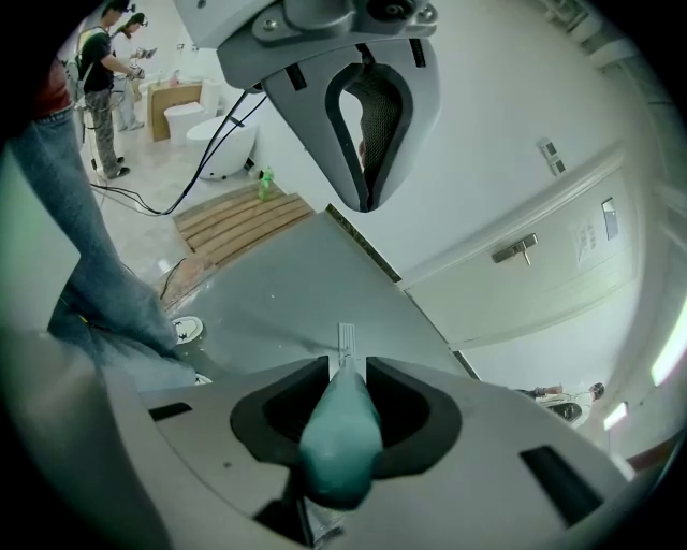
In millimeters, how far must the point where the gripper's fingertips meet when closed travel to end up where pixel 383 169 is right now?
128

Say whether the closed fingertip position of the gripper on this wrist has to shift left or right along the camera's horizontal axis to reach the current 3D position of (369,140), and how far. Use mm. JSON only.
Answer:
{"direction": "right", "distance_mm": 24}

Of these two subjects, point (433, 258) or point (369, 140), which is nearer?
point (369, 140)

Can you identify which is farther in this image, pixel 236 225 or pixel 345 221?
pixel 345 221

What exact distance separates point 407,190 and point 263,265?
118.8cm

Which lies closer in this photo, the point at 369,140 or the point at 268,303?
the point at 369,140

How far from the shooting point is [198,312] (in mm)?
696

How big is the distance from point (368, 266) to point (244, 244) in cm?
109.2

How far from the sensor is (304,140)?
0.244 feet

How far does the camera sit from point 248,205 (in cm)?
130.1

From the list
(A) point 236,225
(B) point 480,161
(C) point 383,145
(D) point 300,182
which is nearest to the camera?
(C) point 383,145

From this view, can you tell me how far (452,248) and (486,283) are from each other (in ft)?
1.513

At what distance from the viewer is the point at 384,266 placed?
1630 millimetres

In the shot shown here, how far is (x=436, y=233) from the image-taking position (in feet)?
3.937

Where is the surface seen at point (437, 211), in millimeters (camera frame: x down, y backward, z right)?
(-487, -1099, 709)

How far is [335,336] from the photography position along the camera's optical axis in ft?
3.523

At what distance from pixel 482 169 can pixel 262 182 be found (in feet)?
5.913

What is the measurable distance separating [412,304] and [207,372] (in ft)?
5.952

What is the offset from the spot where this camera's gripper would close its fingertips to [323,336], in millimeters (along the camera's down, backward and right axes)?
(359, -922, -134)

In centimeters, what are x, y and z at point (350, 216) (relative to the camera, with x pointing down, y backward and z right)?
(-55.3, -149.0, 5.3)

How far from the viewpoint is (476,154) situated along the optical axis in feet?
2.436

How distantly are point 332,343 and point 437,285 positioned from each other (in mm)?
1127

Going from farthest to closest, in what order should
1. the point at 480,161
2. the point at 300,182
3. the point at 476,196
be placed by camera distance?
the point at 300,182, the point at 476,196, the point at 480,161

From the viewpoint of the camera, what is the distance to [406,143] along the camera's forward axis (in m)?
0.083

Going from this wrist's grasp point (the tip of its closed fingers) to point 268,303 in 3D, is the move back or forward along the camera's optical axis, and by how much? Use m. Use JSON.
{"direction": "forward", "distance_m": 0.827}

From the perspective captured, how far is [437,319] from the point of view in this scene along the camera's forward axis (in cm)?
167.8

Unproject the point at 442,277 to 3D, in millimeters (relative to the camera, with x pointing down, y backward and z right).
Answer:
(29, -1378, 912)
